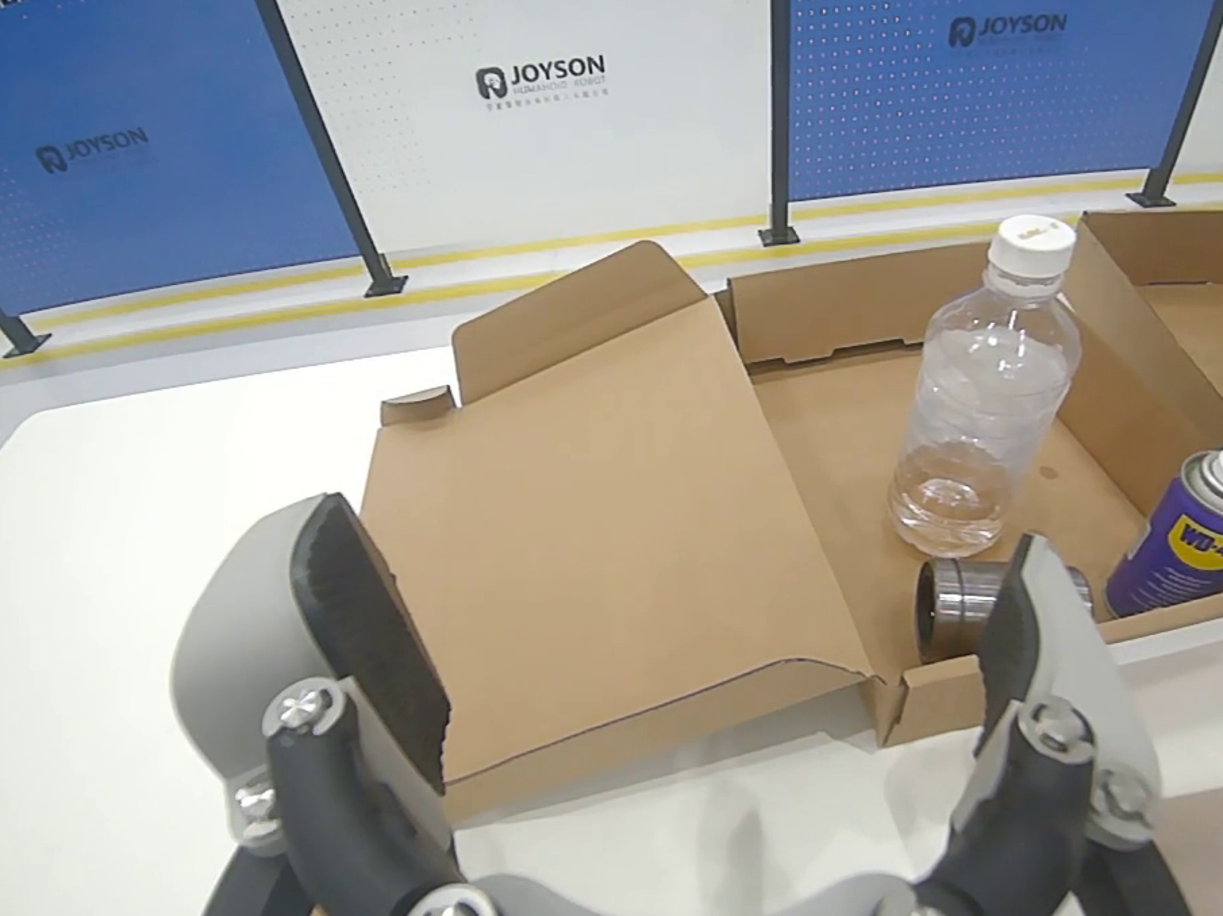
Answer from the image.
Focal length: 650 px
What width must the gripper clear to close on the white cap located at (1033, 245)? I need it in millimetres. 29
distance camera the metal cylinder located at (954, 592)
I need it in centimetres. 29.7
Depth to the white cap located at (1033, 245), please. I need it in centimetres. 24.5
